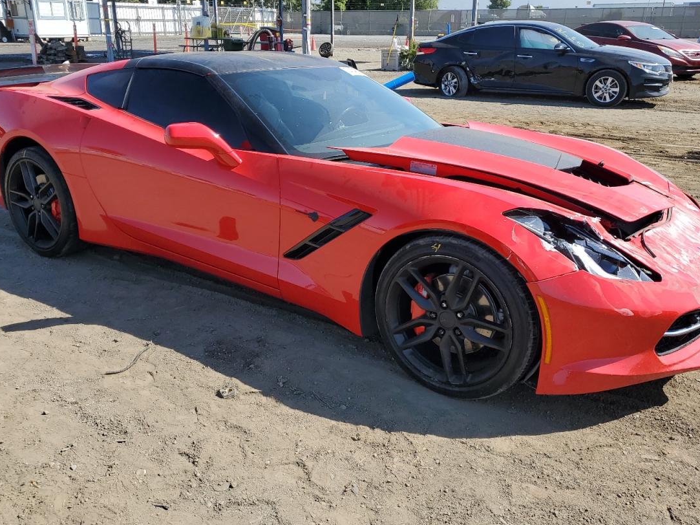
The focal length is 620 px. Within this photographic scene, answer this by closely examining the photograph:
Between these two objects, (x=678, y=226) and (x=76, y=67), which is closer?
(x=678, y=226)

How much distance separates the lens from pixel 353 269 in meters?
2.84

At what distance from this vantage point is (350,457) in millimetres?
2398

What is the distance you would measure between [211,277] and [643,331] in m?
2.62

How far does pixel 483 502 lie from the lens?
2173mm

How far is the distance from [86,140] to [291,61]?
4.49 ft

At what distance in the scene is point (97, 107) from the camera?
391cm

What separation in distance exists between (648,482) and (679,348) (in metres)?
0.59

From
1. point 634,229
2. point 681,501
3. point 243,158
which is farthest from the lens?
point 243,158

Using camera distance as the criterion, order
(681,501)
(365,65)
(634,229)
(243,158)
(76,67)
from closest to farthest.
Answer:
1. (681,501)
2. (634,229)
3. (243,158)
4. (76,67)
5. (365,65)

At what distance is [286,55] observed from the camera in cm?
407

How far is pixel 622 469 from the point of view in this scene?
2323mm

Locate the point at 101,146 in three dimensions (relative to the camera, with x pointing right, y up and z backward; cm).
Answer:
(-151, 70, -373)

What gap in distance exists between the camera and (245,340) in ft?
10.7

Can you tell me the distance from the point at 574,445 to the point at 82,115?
3376 mm

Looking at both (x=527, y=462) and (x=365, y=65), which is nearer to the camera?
(x=527, y=462)

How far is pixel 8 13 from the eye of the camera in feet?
96.7

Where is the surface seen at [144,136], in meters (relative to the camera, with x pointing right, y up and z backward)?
(-1.19, 0.73, -3.55)

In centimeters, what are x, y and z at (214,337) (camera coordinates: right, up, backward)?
(-72, -39, -328)

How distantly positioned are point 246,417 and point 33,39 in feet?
59.0

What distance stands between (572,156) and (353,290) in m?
1.46

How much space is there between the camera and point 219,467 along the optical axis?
7.68 ft

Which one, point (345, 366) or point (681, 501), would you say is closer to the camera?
point (681, 501)
